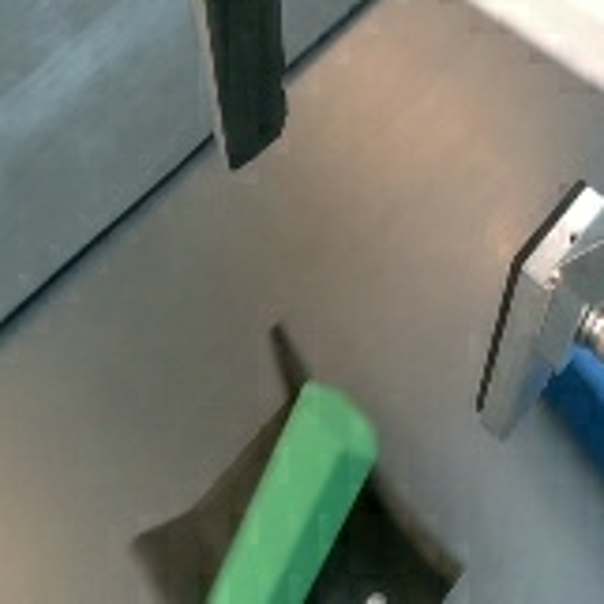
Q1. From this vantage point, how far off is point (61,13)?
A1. About 14.7 inches.

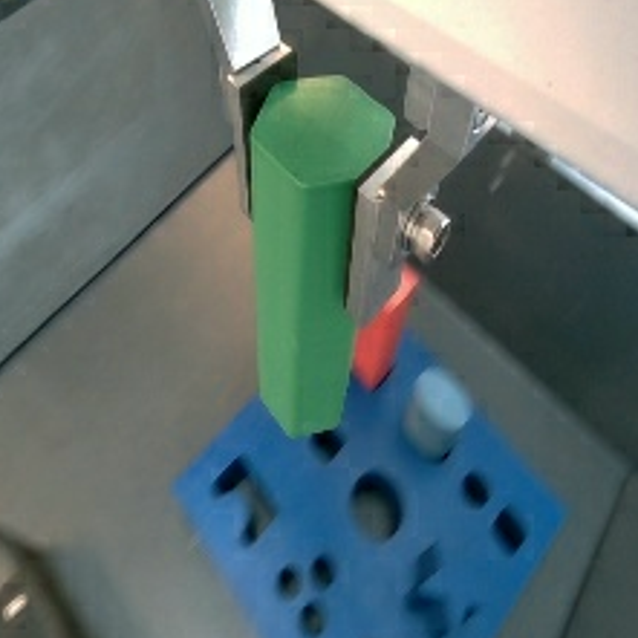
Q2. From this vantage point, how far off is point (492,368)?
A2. About 18.5 inches.

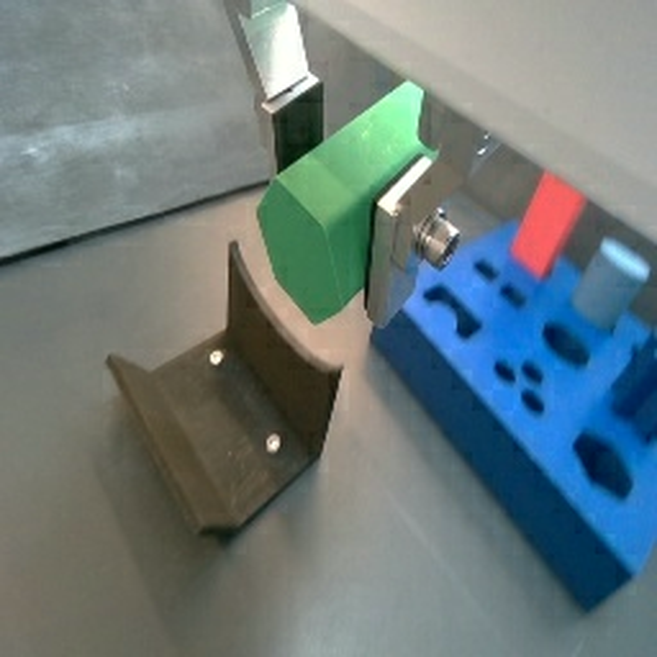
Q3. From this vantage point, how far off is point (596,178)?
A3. About 2.5 inches.

